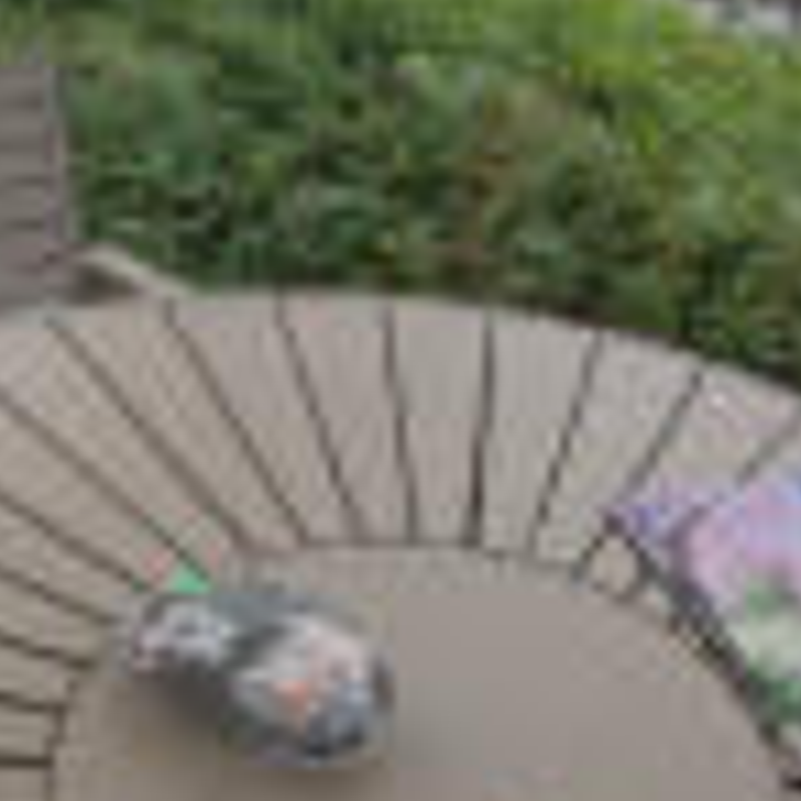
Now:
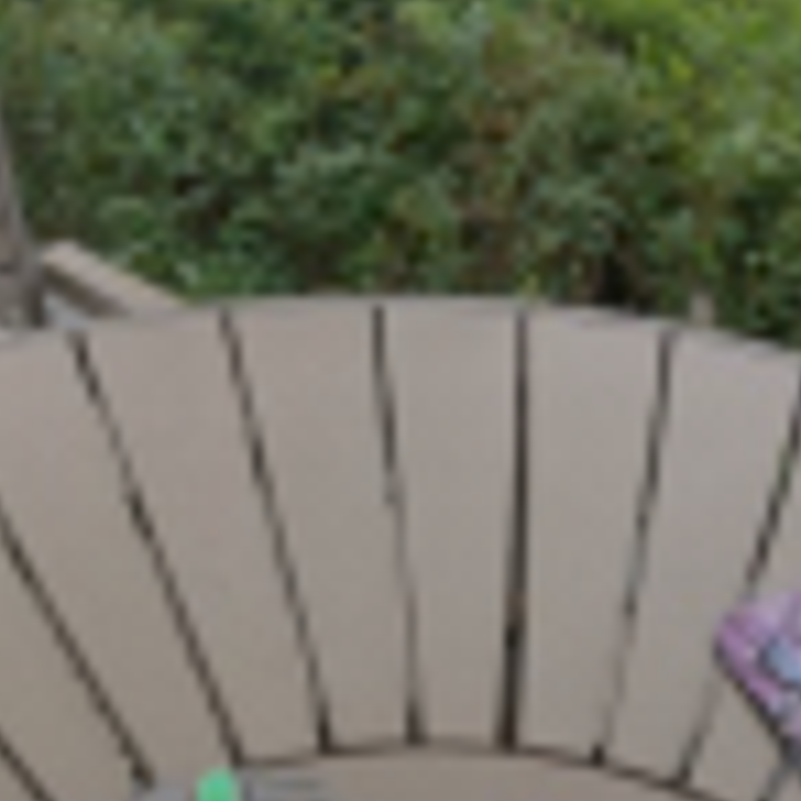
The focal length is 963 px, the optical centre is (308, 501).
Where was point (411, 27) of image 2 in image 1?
[410, 79]
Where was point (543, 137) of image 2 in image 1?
[522, 191]
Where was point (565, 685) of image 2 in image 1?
[507, 527]
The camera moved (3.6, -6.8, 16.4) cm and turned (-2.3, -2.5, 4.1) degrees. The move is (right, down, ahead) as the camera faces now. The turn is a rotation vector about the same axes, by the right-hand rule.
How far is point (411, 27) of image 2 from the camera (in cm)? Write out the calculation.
In image 1: (410, 79)
Lens distortion: too large to triangulate
Depth ~ 188.0 cm
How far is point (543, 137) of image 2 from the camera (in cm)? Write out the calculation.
In image 1: (522, 191)
Lens distortion: too large to triangulate
Depth ~ 169.0 cm
